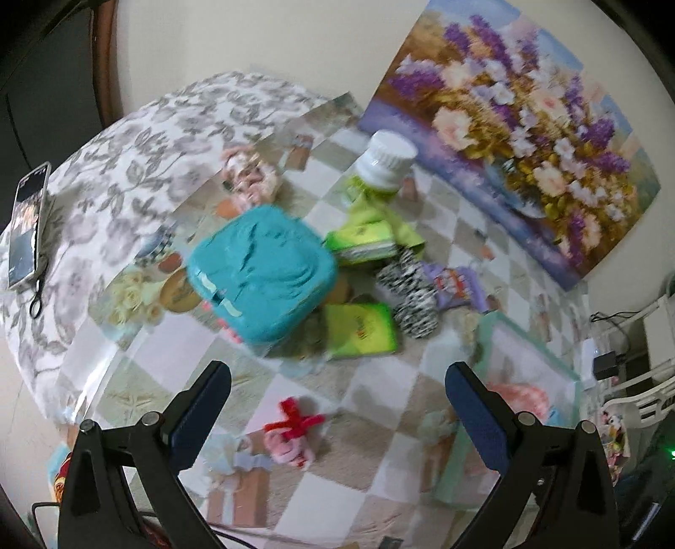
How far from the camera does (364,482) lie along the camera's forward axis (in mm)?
185

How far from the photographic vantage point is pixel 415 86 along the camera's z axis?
322mm

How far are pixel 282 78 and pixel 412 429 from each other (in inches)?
27.45

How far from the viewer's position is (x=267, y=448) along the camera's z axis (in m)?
0.18

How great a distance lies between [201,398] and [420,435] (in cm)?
21.9

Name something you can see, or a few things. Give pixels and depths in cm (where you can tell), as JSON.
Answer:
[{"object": "phone", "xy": [28, 228]}, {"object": "soft teal block", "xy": [262, 275], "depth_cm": 14.6}, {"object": "white-capped bottle", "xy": [384, 161], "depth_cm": 23.3}, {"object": "red bow", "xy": [295, 435], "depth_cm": 17.3}, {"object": "zebra-print fabric roll", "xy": [409, 292], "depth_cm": 23.7}, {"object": "purple packet", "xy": [456, 283], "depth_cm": 27.9}]

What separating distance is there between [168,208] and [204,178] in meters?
0.06

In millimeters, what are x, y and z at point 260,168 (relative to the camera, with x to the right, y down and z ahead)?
(-87, -139, 265)

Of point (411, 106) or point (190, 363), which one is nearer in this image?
point (190, 363)

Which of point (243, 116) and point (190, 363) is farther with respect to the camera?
point (243, 116)

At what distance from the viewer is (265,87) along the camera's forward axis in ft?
1.34

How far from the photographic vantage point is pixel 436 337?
0.888 feet

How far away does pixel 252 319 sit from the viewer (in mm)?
136

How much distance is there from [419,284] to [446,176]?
0.981ft

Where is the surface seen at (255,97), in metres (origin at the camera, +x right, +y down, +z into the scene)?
(-0.156, -0.372, 0.382)

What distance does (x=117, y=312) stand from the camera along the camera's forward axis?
173 mm

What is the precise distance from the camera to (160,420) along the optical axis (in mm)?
61

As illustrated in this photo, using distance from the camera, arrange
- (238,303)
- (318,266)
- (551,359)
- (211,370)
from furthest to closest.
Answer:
1. (551,359)
2. (318,266)
3. (238,303)
4. (211,370)
